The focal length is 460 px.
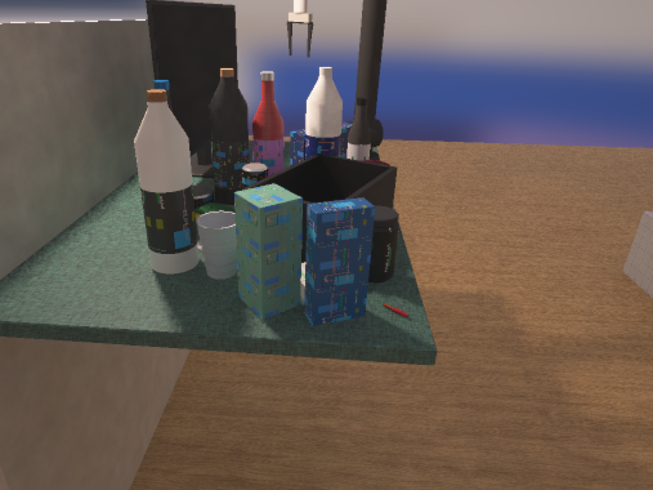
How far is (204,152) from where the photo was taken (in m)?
1.336

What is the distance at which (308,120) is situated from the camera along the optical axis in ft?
3.643

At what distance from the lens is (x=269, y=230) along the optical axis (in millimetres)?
646

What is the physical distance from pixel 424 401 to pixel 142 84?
1.476 m

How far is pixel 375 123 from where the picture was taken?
1.381 m

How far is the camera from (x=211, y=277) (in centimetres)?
80.6

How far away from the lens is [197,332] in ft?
2.197

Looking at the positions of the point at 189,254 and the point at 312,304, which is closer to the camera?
the point at 312,304

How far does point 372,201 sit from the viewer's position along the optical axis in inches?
37.21

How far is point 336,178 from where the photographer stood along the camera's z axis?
3.612 feet

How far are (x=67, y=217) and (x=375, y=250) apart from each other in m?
0.670

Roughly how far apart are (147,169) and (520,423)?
159.3cm

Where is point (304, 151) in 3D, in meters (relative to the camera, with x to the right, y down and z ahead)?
(-0.057, -0.243, 1.190)

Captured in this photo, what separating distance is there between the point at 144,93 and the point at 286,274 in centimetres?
93.7

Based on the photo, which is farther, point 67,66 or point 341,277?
point 67,66

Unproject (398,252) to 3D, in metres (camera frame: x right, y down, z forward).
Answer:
(0.142, 0.014, 0.927)

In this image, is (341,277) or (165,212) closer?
(341,277)

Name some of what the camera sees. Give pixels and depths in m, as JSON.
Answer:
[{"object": "monitor", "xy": [192, 65], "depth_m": 1.159}, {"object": "box", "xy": [338, 259], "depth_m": 0.660}, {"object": "bottle", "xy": [359, 133], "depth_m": 1.198}]
